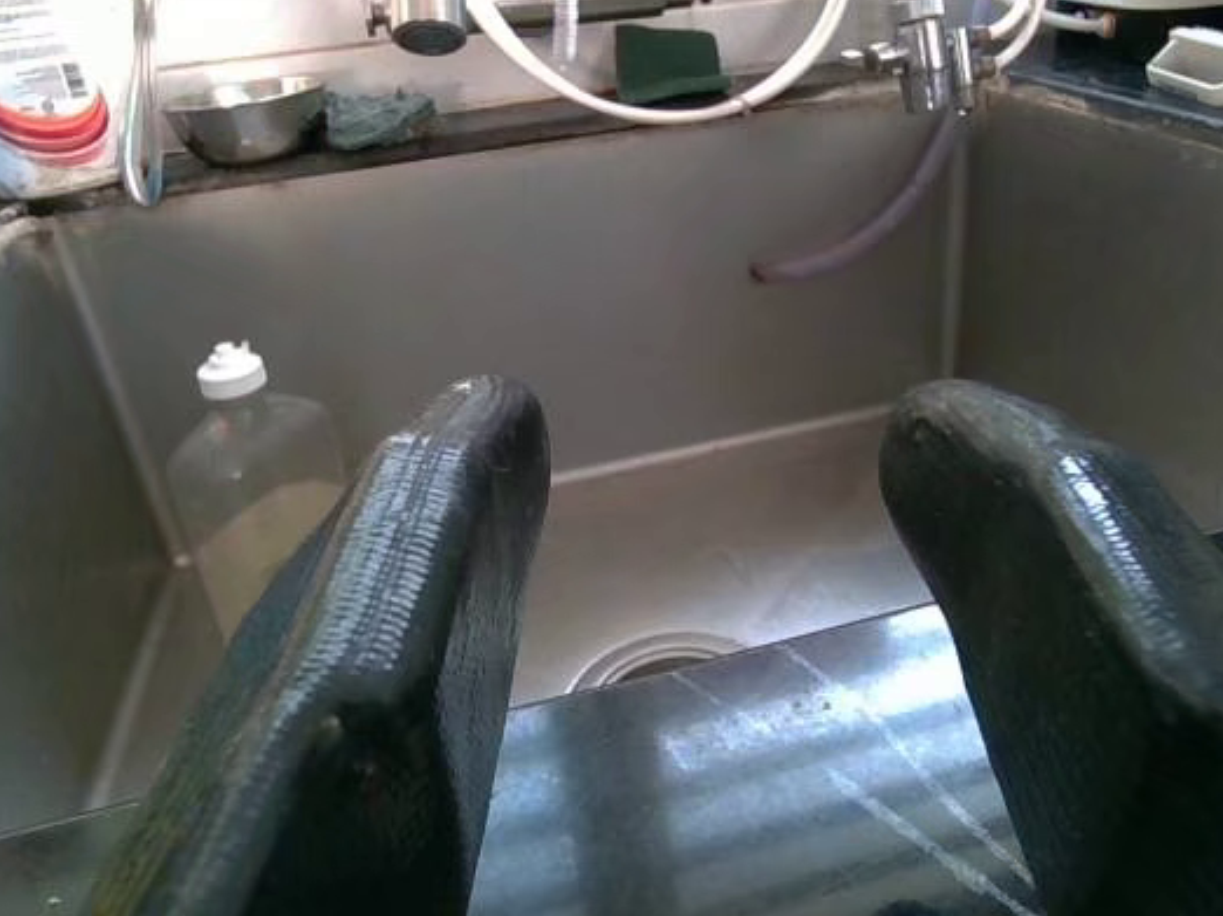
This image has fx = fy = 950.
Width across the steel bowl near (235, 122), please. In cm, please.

About 7.2 cm.

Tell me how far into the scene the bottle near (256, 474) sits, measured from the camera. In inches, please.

About 17.3 in.

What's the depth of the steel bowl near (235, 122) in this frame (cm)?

About 47.2 cm.

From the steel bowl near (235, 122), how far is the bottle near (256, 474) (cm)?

About 17.6 cm.

